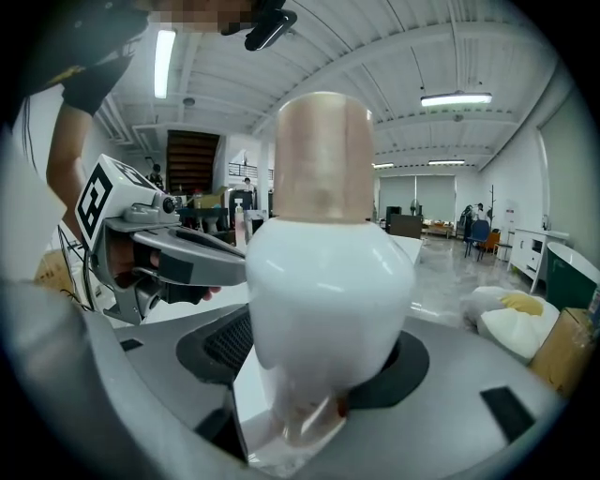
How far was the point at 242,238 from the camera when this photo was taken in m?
0.699

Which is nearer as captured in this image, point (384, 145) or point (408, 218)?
point (408, 218)

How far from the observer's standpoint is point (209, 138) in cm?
269.7

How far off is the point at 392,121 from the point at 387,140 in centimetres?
104.9

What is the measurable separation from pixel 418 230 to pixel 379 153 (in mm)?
3814

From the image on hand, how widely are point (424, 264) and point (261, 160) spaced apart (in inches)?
161.81

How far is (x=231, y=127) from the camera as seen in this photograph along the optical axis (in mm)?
2498

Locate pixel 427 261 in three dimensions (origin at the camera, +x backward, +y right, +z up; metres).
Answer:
(-1.984, 2.254, -0.434)

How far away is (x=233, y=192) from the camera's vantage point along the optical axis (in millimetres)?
3142

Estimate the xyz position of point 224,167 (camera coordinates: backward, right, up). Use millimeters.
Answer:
(-2817, -1759, 1597)

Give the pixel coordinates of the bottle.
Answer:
(323,271)

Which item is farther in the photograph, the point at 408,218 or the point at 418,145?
the point at 418,145

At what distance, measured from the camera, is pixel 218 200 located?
2726 mm

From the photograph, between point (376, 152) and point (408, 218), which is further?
point (376, 152)

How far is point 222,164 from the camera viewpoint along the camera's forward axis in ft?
9.568

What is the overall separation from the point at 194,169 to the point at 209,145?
85.2 centimetres

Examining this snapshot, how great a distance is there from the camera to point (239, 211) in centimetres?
67.4

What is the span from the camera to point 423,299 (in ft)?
3.484
